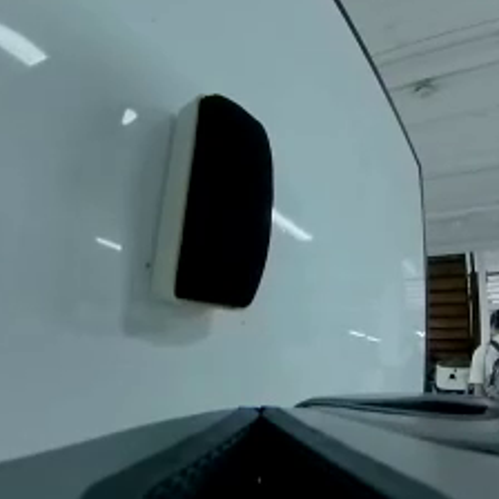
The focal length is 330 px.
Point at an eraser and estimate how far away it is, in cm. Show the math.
Position in the image: (212, 201)
Endpoints: (161, 194), (272, 208)
Apparent span = √((272 − 161)² + (208 − 194)²) = 112 px
Real span ≈ 6.1 cm
Depth = focal length × real span ÷ apparent span = 330 × 6.1 ÷ 112 = 18.0 cm
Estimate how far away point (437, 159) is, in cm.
262.8
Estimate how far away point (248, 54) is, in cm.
25.9
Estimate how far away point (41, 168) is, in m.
0.126
